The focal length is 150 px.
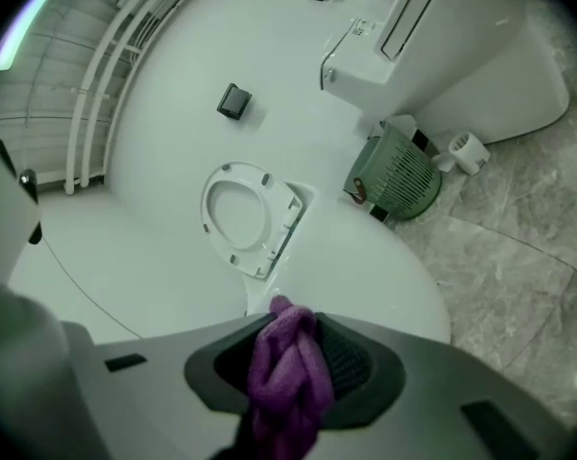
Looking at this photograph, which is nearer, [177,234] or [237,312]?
[237,312]

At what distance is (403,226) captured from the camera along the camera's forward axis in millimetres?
569

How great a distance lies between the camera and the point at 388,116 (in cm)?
46.3

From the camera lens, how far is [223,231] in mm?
603

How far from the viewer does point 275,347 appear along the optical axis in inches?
3.10

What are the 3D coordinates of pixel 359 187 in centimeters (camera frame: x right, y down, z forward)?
(25.2, -15.5, 51.9)

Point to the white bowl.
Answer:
(372, 282)

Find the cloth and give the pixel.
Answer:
(288, 381)

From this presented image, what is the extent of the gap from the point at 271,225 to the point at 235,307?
2.418 ft

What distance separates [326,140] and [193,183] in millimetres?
870

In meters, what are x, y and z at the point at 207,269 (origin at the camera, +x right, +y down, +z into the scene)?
(-0.631, 0.301, 1.111)

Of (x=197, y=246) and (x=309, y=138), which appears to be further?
(x=197, y=246)

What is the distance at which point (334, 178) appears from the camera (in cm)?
78.3

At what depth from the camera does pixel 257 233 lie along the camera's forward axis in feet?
1.727

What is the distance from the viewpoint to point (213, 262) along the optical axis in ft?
3.548

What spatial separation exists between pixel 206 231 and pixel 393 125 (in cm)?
84.6

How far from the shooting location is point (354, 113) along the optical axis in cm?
67.2

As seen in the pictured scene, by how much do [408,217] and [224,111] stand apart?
3.464 ft

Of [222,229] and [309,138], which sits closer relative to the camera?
[222,229]
